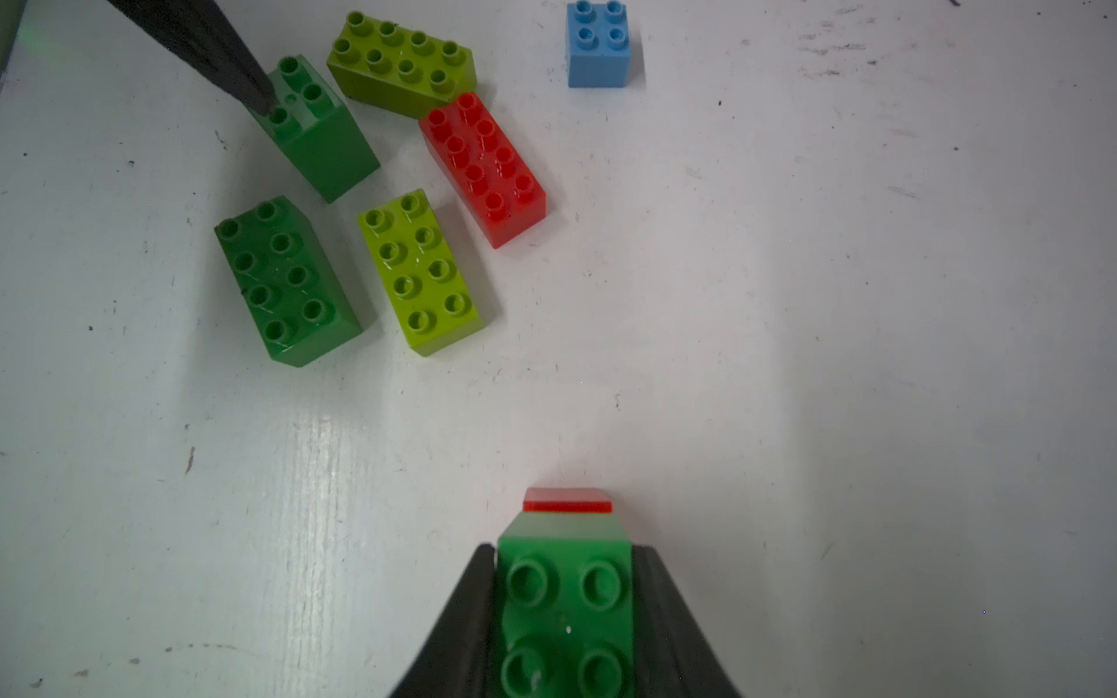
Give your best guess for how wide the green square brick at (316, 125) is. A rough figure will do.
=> Probably around 3cm.
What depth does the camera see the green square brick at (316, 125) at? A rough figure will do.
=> Its depth is about 16cm.
